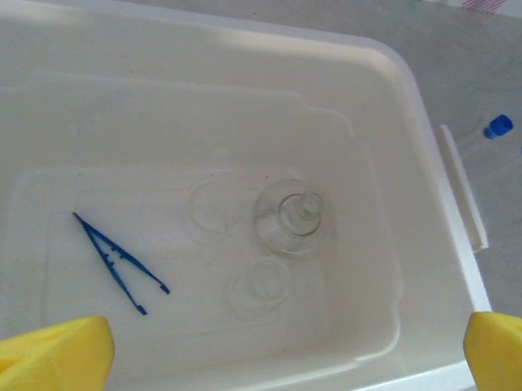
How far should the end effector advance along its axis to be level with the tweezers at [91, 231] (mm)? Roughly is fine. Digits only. 197
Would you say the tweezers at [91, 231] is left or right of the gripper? left
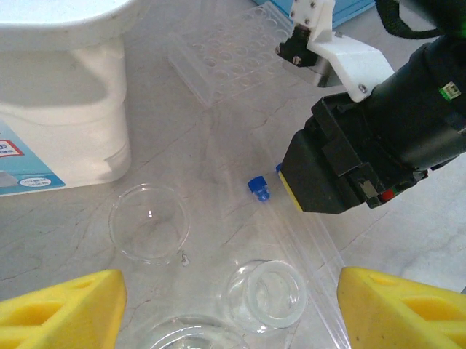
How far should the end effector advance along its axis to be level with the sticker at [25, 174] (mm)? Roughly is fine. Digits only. 98
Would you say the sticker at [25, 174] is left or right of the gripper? left
